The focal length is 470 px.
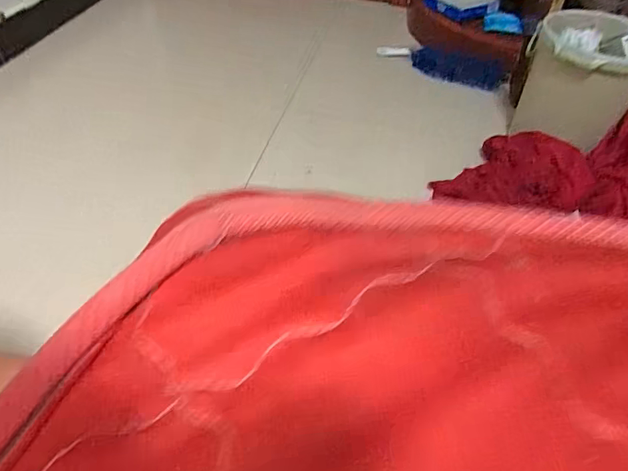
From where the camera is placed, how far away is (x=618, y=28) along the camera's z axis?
3.005 ft

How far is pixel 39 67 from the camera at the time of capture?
4.592 ft

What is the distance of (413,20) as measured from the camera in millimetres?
1301

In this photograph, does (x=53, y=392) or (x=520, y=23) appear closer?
(x=53, y=392)

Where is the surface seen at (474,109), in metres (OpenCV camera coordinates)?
(0.420, -0.330, 1.221)

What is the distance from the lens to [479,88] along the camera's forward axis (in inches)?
47.20

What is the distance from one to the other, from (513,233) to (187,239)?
0.477 feet

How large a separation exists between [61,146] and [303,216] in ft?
4.824

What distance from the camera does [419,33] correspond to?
1293 millimetres

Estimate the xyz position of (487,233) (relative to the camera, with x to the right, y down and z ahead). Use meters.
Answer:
(0.078, -0.001, 0.209)

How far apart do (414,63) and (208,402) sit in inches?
50.98

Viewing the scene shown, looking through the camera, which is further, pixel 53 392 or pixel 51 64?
pixel 51 64

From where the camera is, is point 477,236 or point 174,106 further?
point 174,106

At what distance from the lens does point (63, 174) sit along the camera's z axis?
144.5 centimetres

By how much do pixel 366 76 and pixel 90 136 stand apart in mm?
853

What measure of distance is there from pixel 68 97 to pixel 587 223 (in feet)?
5.072

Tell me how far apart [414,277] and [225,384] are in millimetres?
84

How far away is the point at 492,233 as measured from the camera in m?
0.209

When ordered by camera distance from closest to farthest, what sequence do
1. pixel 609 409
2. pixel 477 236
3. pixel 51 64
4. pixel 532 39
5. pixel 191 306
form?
pixel 609 409
pixel 191 306
pixel 477 236
pixel 532 39
pixel 51 64

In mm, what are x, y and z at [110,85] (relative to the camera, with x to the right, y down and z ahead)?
(-608, -449, 1397)

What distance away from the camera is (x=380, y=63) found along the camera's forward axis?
131.4 cm

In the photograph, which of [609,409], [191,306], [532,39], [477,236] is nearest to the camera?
[609,409]

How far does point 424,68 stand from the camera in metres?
1.290
